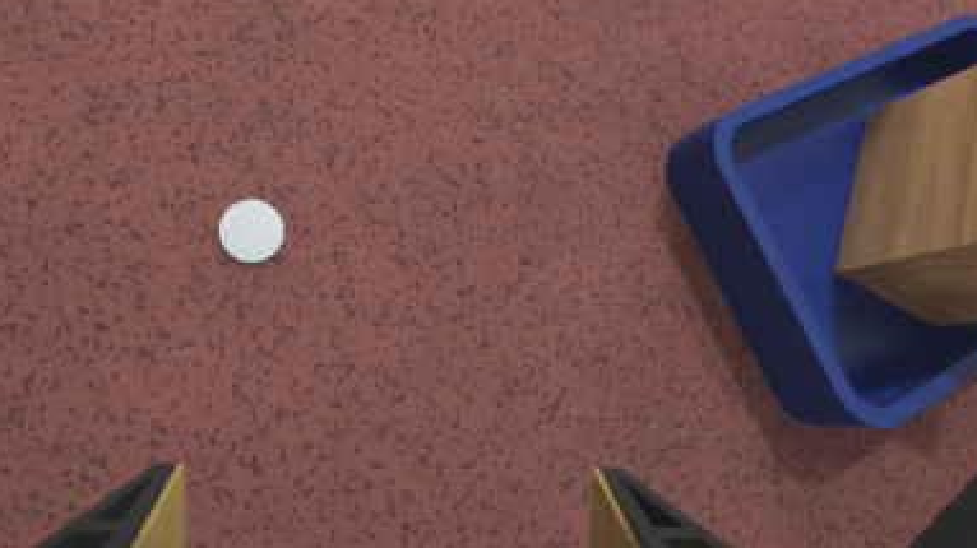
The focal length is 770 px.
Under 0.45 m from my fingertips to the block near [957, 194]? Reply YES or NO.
YES
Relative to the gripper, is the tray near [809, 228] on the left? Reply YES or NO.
NO
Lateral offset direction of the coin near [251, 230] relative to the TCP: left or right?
Left
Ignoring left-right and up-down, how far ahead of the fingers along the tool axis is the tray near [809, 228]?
15.4 cm
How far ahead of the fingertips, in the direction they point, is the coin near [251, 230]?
10.3 cm
